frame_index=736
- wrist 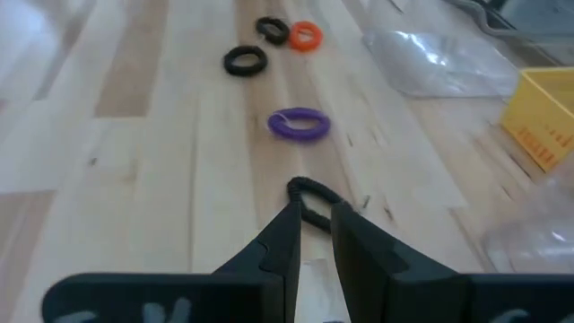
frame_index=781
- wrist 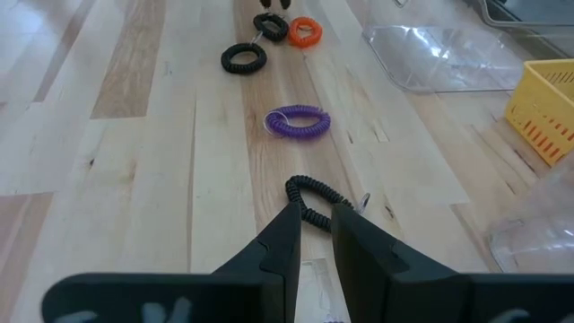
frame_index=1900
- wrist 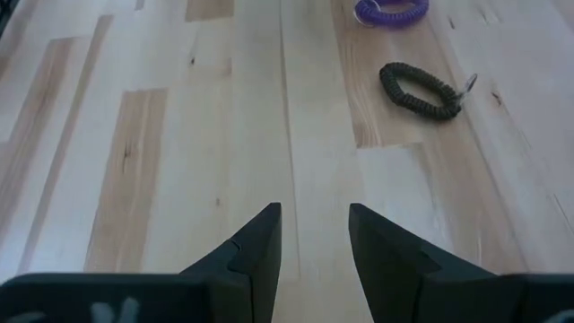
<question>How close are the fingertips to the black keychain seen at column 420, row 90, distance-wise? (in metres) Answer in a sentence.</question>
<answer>The straight-line distance between the gripper tips and the black keychain seen at column 420, row 90 is 0.148 meters.</answer>
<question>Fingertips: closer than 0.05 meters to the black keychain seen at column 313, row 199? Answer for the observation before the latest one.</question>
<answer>No.</answer>
